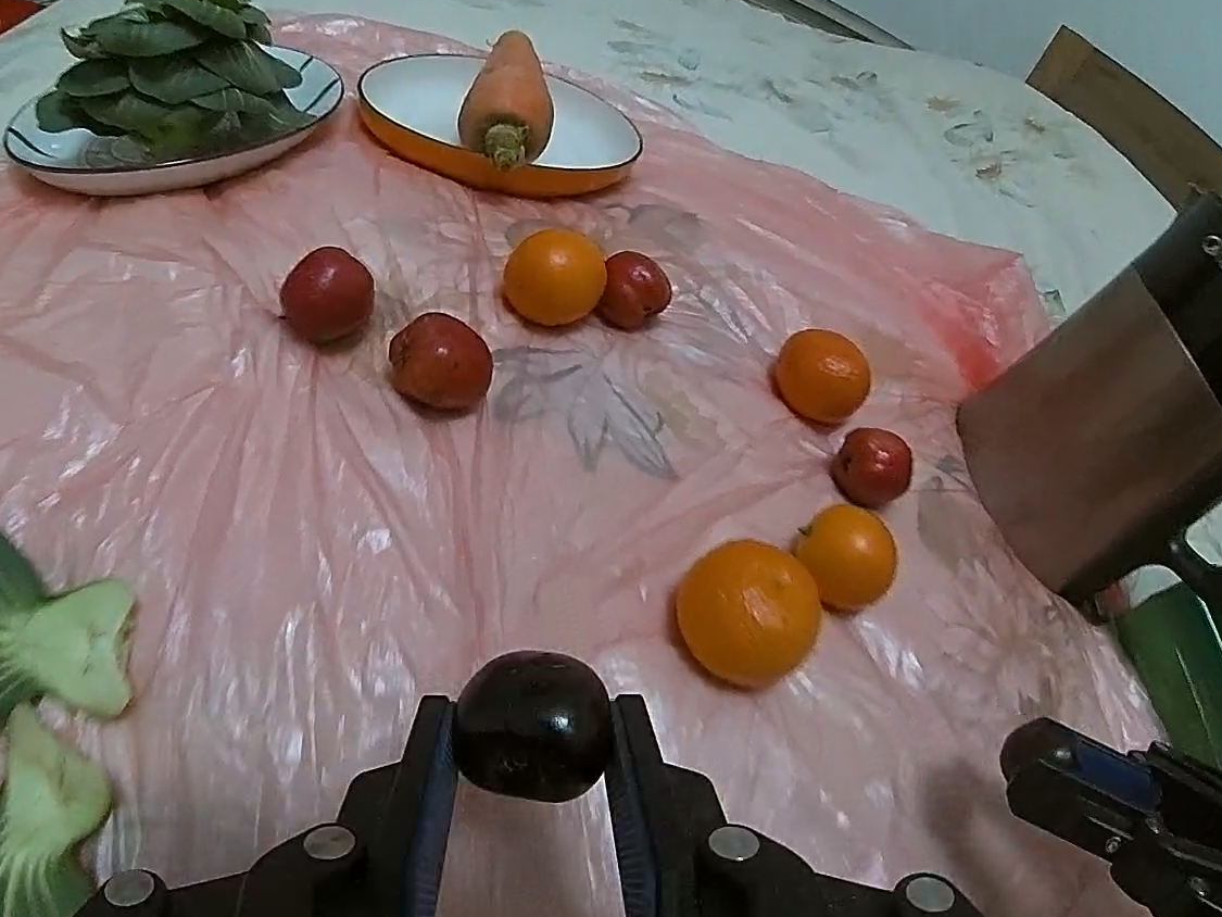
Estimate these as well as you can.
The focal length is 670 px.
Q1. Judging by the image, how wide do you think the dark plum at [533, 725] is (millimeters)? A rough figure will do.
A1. 27

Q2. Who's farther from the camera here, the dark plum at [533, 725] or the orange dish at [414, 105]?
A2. orange dish

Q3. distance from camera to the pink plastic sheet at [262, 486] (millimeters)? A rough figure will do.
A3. 175

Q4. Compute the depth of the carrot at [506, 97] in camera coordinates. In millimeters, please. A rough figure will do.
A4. 275

